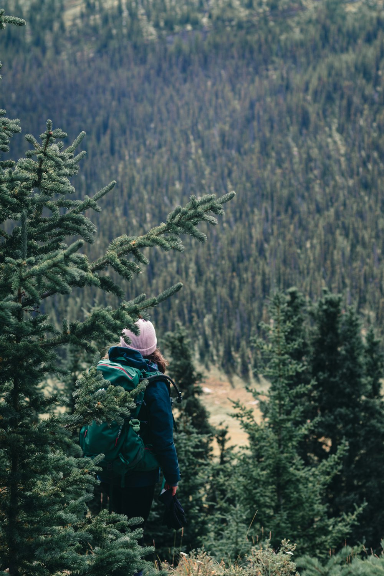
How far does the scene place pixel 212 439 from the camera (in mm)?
33281

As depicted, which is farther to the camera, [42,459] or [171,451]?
[171,451]

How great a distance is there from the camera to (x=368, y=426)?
31.6m

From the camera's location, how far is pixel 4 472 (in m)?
4.90

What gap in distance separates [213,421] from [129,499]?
228 ft

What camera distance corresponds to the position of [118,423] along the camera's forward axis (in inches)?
221

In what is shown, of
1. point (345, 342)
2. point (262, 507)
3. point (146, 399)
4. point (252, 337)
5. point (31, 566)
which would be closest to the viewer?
point (31, 566)

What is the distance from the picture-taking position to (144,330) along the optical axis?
6172 mm

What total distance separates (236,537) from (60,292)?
11508 millimetres

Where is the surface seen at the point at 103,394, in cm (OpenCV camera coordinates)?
(-79, 95, 516)

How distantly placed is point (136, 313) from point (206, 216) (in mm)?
1468

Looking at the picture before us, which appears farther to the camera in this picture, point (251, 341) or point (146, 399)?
point (251, 341)

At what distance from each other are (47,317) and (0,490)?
62.1 inches

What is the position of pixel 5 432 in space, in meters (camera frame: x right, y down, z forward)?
(-1.59, 1.24, 4.93)

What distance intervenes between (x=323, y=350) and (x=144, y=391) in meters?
28.1

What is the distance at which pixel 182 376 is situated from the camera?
30656 mm

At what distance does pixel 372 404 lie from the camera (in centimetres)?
3200

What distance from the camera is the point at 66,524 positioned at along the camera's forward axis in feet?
16.6

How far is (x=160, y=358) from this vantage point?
6.46 meters

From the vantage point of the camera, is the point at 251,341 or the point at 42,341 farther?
the point at 251,341

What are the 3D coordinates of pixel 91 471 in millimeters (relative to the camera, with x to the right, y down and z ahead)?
(-980, 1793, 5648)

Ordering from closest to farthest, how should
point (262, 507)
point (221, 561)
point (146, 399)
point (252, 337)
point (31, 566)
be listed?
point (31, 566) < point (146, 399) < point (221, 561) < point (262, 507) < point (252, 337)

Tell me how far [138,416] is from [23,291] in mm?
1835
